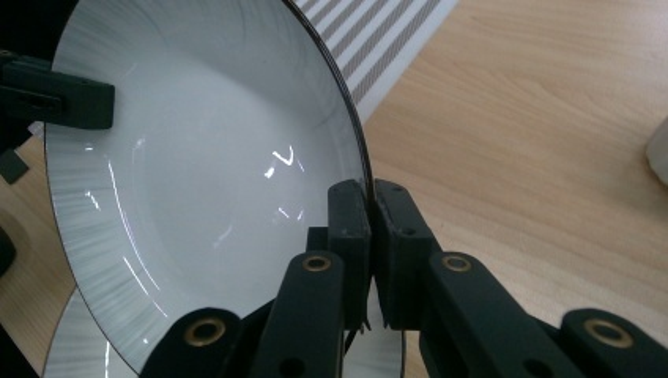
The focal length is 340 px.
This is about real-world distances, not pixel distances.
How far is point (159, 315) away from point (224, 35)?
0.441 feet

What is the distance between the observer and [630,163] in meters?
0.198

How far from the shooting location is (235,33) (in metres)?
0.135

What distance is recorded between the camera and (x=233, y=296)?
15.4cm

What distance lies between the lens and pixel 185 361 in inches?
1.94

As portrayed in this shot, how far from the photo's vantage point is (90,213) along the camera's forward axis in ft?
0.568

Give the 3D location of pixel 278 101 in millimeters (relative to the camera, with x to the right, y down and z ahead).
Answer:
(-21, -35, 135)

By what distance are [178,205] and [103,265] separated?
0.051 metres

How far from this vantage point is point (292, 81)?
0.128 m

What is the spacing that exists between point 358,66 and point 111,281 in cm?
22.7

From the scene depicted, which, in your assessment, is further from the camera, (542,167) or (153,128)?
(542,167)

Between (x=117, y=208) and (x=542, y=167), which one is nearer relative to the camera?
(x=117, y=208)

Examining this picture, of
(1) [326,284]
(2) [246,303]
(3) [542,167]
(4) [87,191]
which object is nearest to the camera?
(1) [326,284]

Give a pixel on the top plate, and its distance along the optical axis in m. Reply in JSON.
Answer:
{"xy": [205, 166], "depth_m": 0.161}

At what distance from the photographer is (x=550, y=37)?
256 mm

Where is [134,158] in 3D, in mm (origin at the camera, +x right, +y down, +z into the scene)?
(-99, -15, 171)

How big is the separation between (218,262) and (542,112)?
22.2 cm

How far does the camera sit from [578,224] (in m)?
0.187
